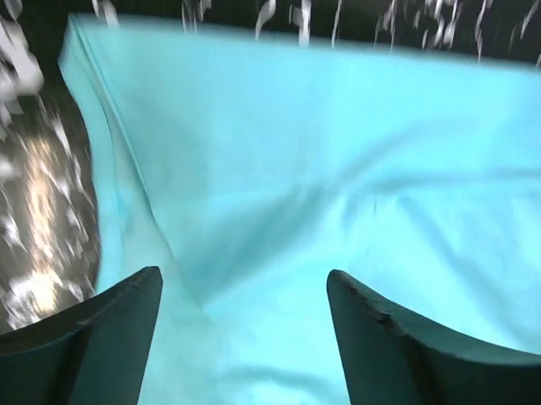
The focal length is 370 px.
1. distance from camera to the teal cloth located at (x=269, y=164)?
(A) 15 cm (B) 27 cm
(B)
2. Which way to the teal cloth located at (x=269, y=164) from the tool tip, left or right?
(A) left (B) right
(B)
